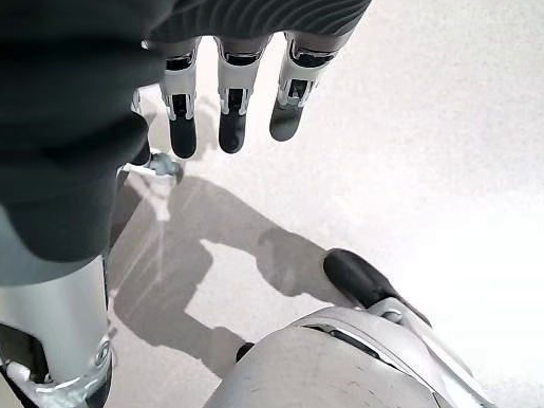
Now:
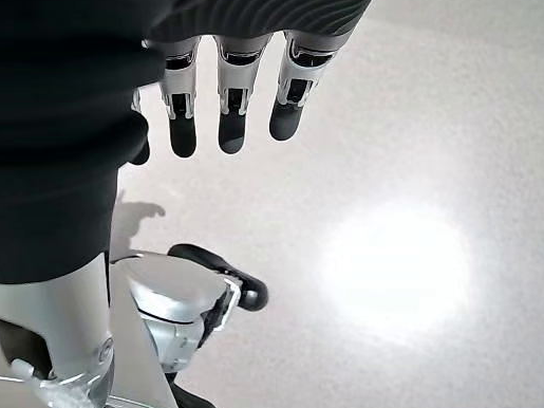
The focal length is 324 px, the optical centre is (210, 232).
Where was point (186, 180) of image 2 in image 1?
[369, 178]
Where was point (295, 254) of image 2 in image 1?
[474, 301]
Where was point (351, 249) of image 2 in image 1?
out of view
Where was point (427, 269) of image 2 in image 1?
out of view
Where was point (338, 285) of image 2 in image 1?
[514, 353]
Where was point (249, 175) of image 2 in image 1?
[451, 197]
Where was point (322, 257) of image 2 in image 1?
[508, 317]
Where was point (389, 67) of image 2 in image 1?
out of view
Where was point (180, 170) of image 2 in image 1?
[365, 165]
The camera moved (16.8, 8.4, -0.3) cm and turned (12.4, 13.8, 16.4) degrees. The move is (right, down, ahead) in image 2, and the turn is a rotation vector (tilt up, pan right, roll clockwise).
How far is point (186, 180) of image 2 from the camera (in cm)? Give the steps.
Match in image 1: (369, 178)
Lens distortion: small
Corrected for the turn = (369, 178) rotated by (-12.4, -13.8, -16.4) degrees = (270, 221)
Shift in x = 270 - 186 = 84 px
Pixels from centre = 270 - 210 = 60 px
Depth = (focal length × move right - pixels from centre × move ahead) / shift = (324 × 16.8 - 60 × (-0.3)) / 84 = (5443.2 - (-18)) / 84 = 5461.2 / 84 = 65.0 cm
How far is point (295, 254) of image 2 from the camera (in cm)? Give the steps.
Match in image 1: (474, 301)
Lens distortion: small
Corrected for the turn = (474, 301) rotated by (-12.4, -13.8, -16.4) degrees = (388, 300)
Shift in x = 388 - 295 = 93 px
Pixels from centre = 388 - 210 = 178 px
Depth = (focal length × move right - pixels from centre × move ahead) / shift = (324 × 16.8 - 178 × (-0.3)) / 93 = (5443.2 - (-53.4)) / 93 = 5496.6 / 93 = 59.1 cm
